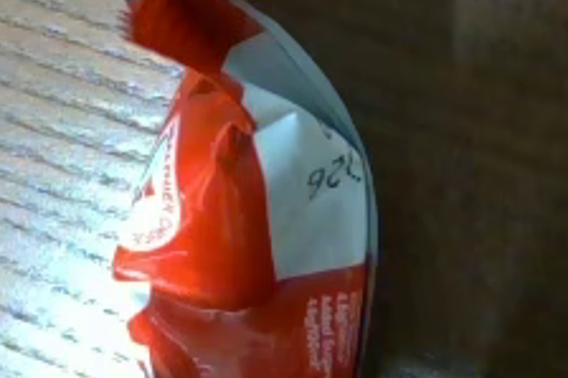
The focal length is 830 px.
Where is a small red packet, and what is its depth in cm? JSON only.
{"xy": [247, 234], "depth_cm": 7.5}
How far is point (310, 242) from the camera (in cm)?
7.6
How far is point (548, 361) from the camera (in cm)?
9.4
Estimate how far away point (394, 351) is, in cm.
9.8
